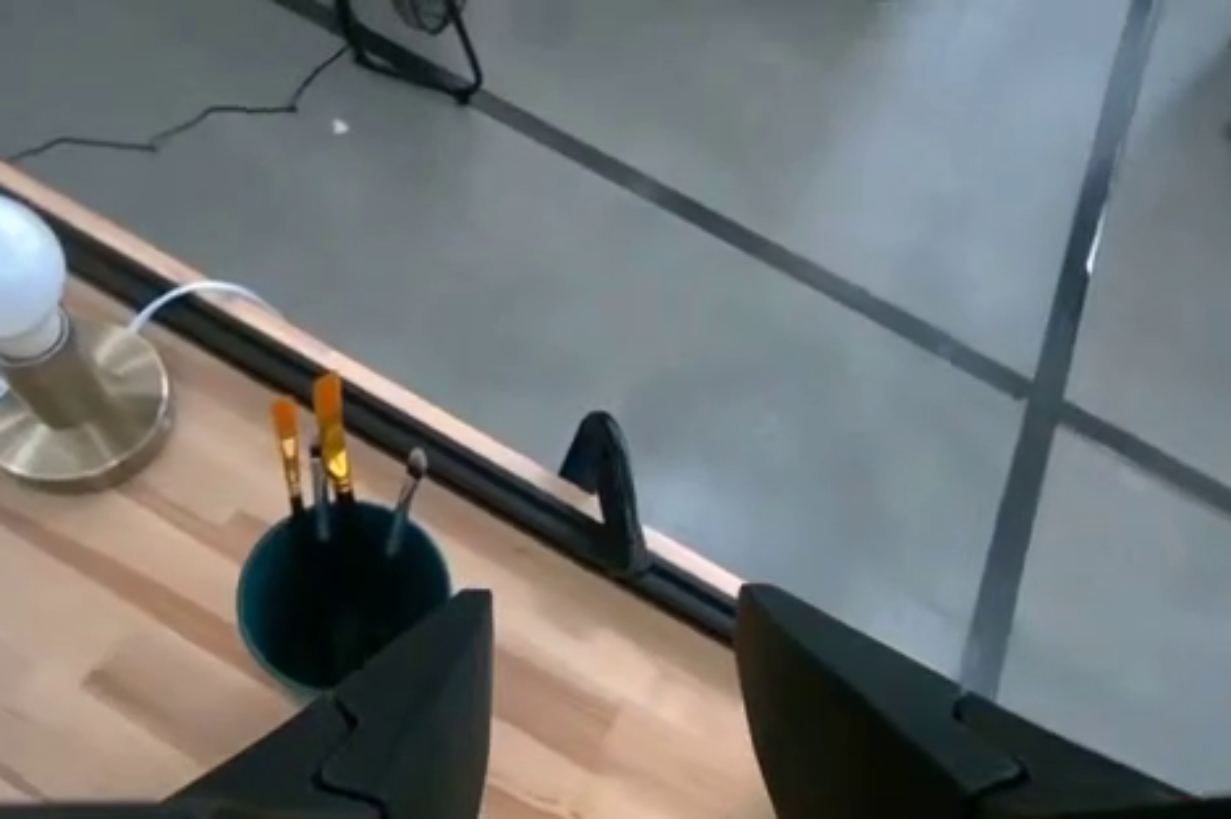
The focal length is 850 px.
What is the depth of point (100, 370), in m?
0.445
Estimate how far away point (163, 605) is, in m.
0.416
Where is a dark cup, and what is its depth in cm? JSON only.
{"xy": [331, 597], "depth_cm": 35.5}
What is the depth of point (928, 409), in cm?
175.5
